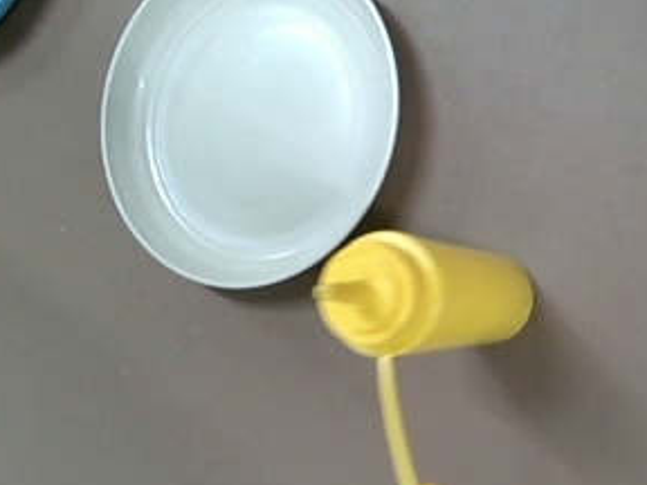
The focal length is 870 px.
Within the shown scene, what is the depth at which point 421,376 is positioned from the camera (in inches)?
18.39

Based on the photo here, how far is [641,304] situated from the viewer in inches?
16.14

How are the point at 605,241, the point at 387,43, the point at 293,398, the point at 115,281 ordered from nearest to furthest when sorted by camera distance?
the point at 605,241 < the point at 387,43 < the point at 293,398 < the point at 115,281

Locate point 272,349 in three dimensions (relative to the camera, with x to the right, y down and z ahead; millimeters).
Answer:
(-28, 63, 515)

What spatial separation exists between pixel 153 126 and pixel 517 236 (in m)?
0.240

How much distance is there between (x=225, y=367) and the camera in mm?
531

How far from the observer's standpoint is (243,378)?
524 millimetres

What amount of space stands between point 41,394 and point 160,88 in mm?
218

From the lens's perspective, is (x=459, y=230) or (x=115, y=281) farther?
(x=115, y=281)

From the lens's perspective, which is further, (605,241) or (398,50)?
(398,50)

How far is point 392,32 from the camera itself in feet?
1.603

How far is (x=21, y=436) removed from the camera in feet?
1.992

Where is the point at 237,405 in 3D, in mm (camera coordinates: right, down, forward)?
(-50, 97, 525)

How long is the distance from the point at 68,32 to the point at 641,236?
1.314 ft

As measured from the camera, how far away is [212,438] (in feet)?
1.746

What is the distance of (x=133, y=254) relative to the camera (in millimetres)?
570

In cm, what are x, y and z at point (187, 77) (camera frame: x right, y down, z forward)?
(-8.0, -10.0, 54.6)

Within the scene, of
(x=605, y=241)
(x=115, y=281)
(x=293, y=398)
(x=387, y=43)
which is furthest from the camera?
(x=115, y=281)

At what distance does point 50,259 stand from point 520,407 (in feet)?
1.094

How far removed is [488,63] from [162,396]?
28.2 centimetres

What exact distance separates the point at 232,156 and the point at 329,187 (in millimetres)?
70

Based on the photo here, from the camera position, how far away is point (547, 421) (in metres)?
0.430

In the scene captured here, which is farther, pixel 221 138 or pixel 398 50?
pixel 221 138
